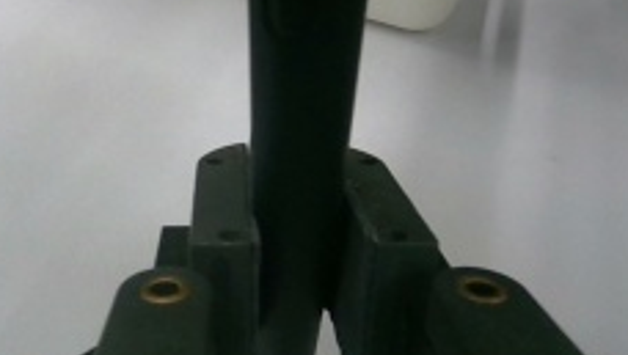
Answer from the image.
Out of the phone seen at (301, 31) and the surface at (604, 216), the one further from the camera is the surface at (604, 216).
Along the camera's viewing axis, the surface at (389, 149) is 0.250 metres out.
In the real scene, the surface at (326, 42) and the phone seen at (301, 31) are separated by 0.003 metres, point to point.
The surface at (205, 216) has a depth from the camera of 0.083 metres.
